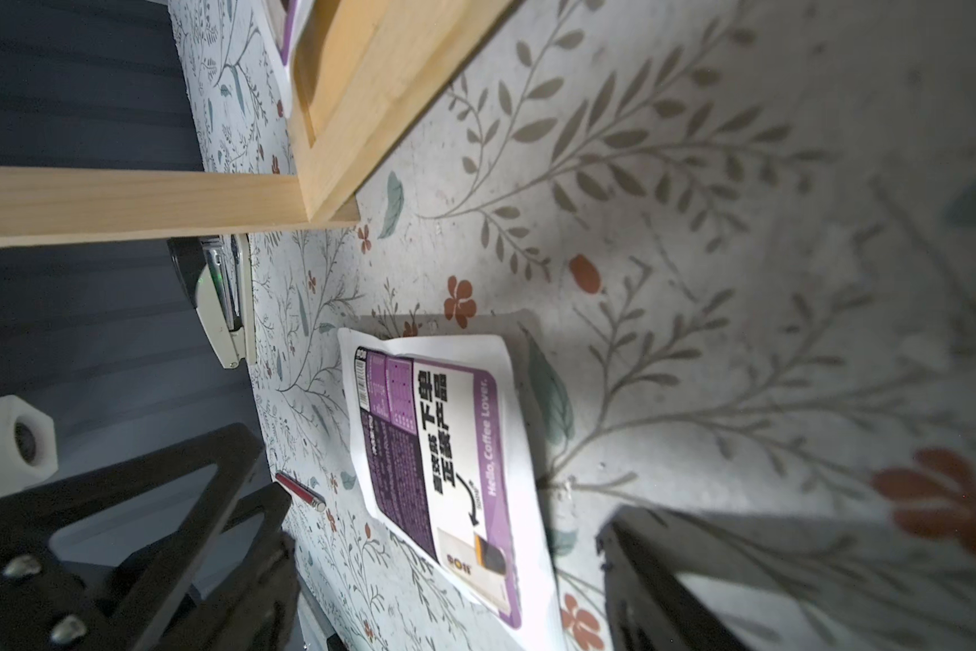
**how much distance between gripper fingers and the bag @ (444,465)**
Something like 4.3 centimetres.

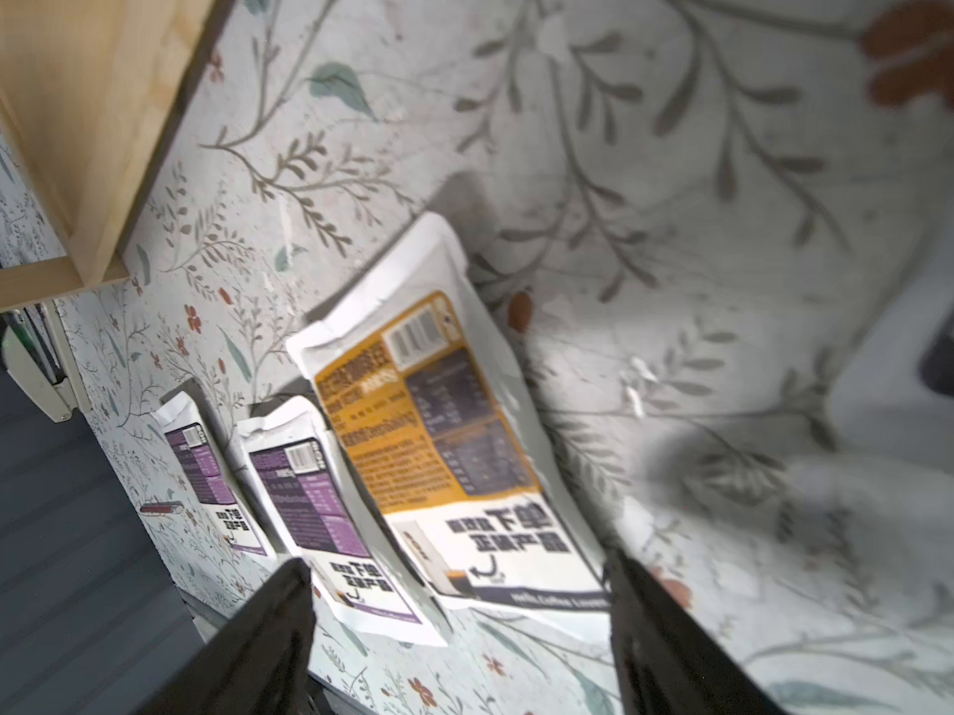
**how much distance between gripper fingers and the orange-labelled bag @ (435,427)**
Something like 4.1 centimetres.

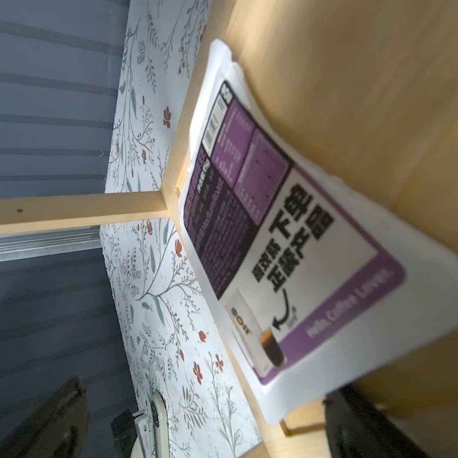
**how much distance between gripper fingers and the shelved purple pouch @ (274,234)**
Something like 5.7 centimetres.

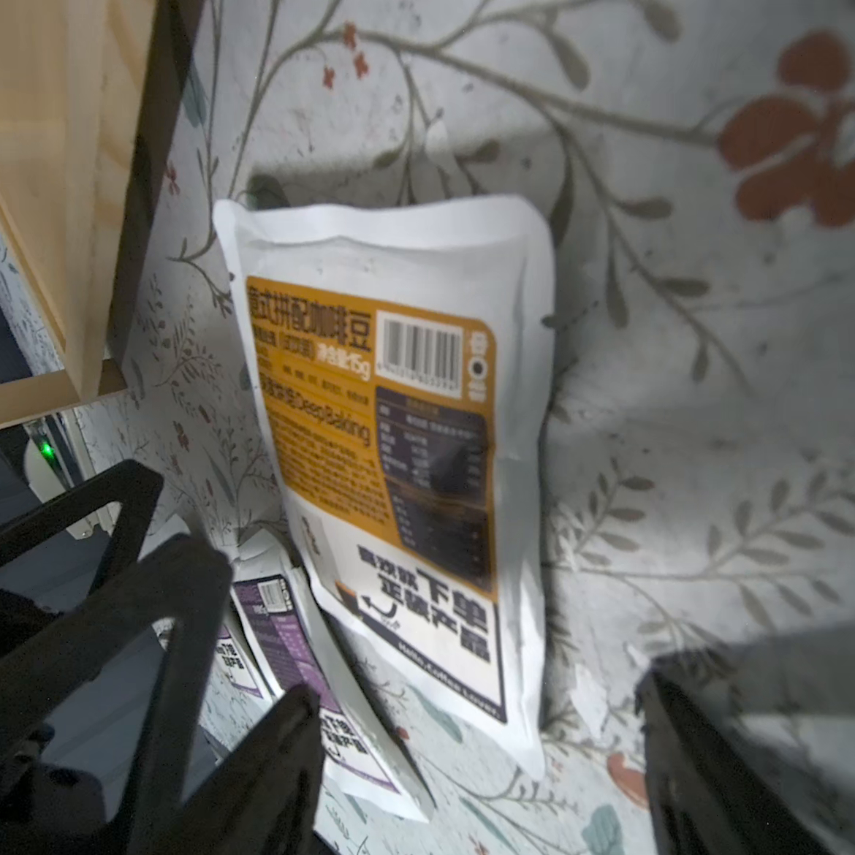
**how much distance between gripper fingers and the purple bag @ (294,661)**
Something like 13.9 centimetres.

